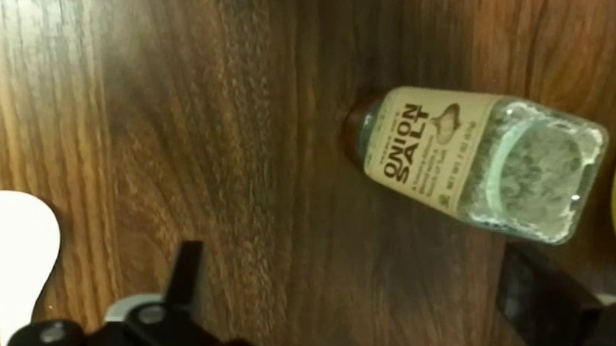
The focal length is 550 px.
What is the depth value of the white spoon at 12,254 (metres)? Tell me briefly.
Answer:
From where the picture was taken, the white spoon at 12,254 is about 0.221 m away.
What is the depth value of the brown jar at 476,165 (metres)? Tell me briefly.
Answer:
From where the picture was taken, the brown jar at 476,165 is about 0.178 m away.
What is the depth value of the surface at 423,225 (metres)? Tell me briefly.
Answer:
From where the picture was taken, the surface at 423,225 is about 0.299 m away.
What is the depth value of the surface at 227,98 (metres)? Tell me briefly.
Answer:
From where the picture was taken, the surface at 227,98 is about 0.250 m away.
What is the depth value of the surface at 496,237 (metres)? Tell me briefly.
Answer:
From where the picture was taken, the surface at 496,237 is about 0.317 m away.
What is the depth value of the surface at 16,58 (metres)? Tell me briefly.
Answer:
From where the picture was taken, the surface at 16,58 is about 0.216 m away.
